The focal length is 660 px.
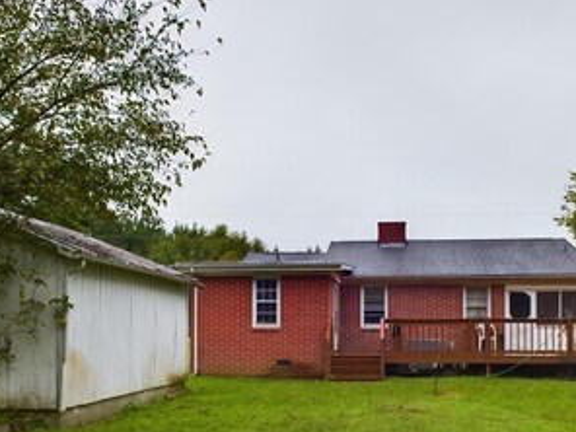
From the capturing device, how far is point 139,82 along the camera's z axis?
10.3m

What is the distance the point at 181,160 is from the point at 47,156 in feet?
6.72

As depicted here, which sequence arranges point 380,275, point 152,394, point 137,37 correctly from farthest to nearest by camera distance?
point 380,275
point 152,394
point 137,37

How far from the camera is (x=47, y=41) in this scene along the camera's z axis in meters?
9.62

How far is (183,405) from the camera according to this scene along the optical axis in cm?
1201

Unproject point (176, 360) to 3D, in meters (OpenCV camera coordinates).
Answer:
(-2.36, 3.11, 14.23)

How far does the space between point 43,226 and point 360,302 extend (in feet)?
33.1

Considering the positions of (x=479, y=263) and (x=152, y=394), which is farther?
(x=479, y=263)

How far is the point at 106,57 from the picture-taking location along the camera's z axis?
9.98 meters

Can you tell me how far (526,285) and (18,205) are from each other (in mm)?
13408

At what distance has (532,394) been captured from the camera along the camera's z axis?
12300mm

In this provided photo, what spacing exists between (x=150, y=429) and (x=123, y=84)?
5040 mm

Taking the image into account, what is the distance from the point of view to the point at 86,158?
33.3 feet

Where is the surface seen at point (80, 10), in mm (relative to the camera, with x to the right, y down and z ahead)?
(-2905, -2887, 9788)

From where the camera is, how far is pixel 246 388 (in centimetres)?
1462

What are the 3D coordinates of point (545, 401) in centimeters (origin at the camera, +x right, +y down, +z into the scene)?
(457, 329, 1133)

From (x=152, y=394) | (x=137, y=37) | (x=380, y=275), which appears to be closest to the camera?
(x=137, y=37)

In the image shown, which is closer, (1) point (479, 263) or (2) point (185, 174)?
(2) point (185, 174)

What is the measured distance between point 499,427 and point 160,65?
717 cm

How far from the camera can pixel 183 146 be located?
35.4 ft

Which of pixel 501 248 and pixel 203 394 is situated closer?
pixel 203 394

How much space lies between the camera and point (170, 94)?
10596mm

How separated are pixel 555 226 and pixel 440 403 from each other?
25332 mm
